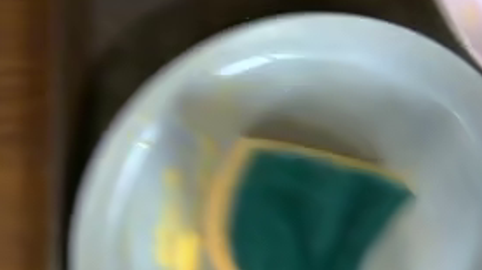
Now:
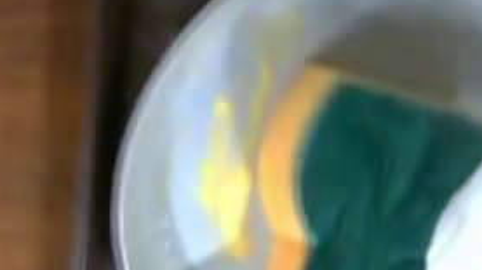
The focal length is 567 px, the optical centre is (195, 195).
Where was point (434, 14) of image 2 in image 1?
[357, 87]
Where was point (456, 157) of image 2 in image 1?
[373, 211]
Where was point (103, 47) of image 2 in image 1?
[67, 130]
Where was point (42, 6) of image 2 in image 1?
[16, 99]
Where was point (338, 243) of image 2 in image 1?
out of view
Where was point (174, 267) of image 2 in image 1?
out of view
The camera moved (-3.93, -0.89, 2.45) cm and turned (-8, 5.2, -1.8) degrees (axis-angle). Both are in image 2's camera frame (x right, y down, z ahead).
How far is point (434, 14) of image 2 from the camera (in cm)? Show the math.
In image 1: (357, 87)
Lens distortion: small
With the camera's turn undone = (357, 87) rotated by (8, -5.2, 1.8) degrees = (312, 10)
Shift in x = 312 − 434 = -122 px
Pixels from centre = 312 − 195 = 117 px
Depth = (focal length × move right − pixels from centre × move ahead) ÷ shift = (567 × (-3.93) − 117 × 2.45) ÷ (-122) = (-2228.31 − 286.65) ÷ (-122) = -2514.96 ÷ (-122) = 20.6 cm
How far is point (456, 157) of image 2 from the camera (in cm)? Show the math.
In image 1: (373, 211)
Lens distortion: small
With the camera's turn undone = (373, 211) rotated by (8, -5.2, 1.8) degrees = (319, 137)
Shift in x = 319 − 456 = -137 px
Pixels from centre = 319 − 195 = 124 px
Depth = (focal length × move right − pixels from centre × move ahead) ÷ shift = (567 × (-3.93) − 124 × 2.45) ÷ (-137) = (-2228.31 − 303.8) ÷ (-137) = -2532.11 ÷ (-137) = 18.5 cm
